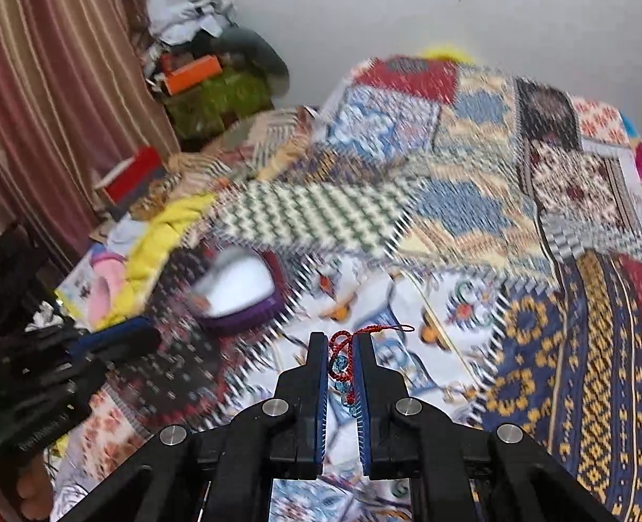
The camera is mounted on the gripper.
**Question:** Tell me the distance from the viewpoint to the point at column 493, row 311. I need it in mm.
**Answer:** Somewhere near 252 mm.

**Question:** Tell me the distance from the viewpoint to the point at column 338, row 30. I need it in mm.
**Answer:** Somewhere near 1295 mm.

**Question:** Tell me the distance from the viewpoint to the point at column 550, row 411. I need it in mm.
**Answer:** Somewhere near 160 mm.

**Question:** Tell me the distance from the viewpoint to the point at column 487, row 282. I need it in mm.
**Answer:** Somewhere near 266 mm.

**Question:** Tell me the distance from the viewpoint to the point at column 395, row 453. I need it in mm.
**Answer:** Somewhere near 65 mm.

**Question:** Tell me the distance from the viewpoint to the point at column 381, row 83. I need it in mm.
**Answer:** Somewhere near 653 mm.

